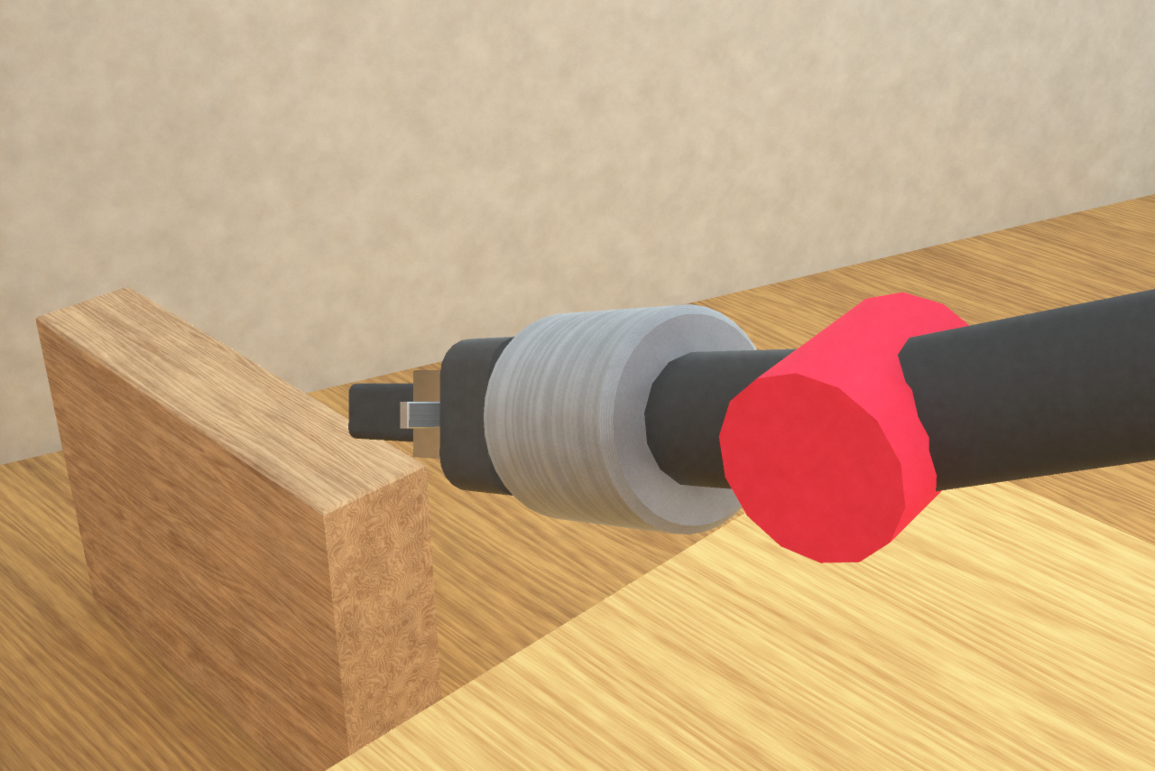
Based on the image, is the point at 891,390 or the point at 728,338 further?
the point at 728,338

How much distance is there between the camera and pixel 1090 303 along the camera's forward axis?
14.39 inches

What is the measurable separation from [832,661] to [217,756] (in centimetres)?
129.9

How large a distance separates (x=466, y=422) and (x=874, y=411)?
18.5cm

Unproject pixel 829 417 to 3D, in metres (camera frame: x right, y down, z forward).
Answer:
(0.064, 0.008, 0.370)

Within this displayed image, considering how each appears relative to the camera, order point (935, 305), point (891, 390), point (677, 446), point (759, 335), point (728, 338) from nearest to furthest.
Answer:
point (891, 390) → point (935, 305) → point (677, 446) → point (728, 338) → point (759, 335)

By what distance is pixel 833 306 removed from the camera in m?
3.270

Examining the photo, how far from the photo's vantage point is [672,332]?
45.3 centimetres

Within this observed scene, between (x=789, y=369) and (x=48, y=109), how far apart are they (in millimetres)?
2342

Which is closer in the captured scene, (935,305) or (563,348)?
(935,305)

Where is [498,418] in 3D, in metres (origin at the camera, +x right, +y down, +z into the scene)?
(-0.026, 0.011, 0.484)

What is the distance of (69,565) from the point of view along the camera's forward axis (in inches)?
95.63

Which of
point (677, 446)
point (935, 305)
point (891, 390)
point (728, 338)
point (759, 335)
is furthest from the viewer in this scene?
point (759, 335)

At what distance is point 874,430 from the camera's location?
363 millimetres

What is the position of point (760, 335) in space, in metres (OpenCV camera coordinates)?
(0.396, -0.108, 3.149)

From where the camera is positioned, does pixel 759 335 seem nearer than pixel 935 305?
No

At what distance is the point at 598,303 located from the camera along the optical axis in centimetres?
317.3

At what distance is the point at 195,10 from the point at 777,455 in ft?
7.652

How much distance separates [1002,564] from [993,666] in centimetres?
11.9

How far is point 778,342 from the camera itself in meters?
3.119

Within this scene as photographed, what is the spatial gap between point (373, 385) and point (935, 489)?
28.7 centimetres

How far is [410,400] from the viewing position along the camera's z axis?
579 millimetres

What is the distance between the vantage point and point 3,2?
7.743ft
